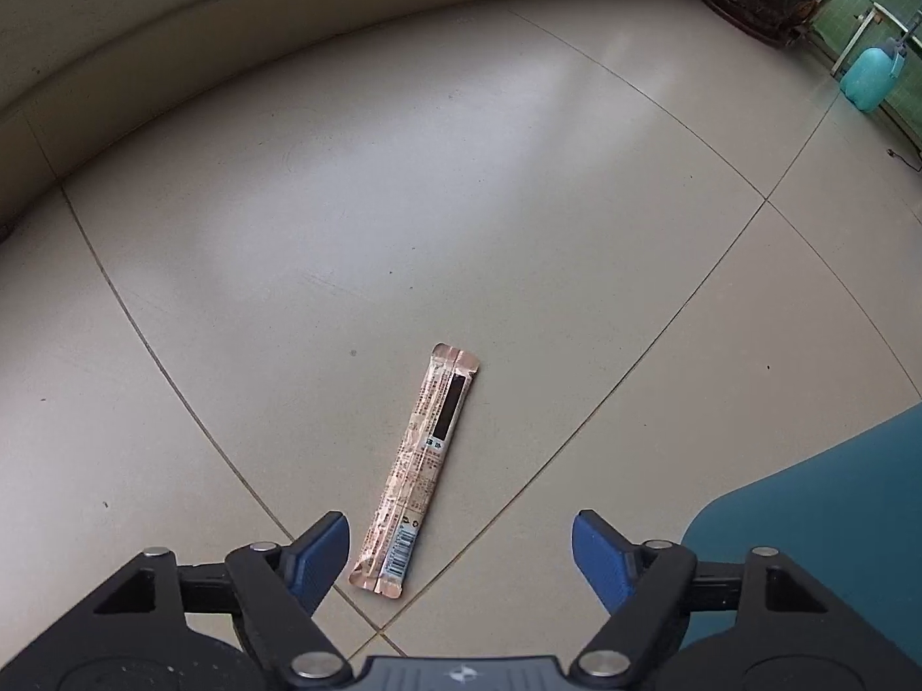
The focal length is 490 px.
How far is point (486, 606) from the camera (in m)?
0.23
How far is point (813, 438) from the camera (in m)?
0.32
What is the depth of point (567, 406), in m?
0.28
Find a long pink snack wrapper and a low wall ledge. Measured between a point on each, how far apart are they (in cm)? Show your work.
Long pink snack wrapper: pixel (419, 468), depth ~ 25.4 cm
Low wall ledge: pixel (139, 66), depth ~ 26.8 cm
Gap in the image plane ~ 40.3 cm
Depth gap = 26.8 - 25.4 = 1.4 cm
Straight-line distance = sqrt(gap in the image plane**2 + depth gap**2) = sqrt(40.3**2 + 1.4**2) = 40.3 cm
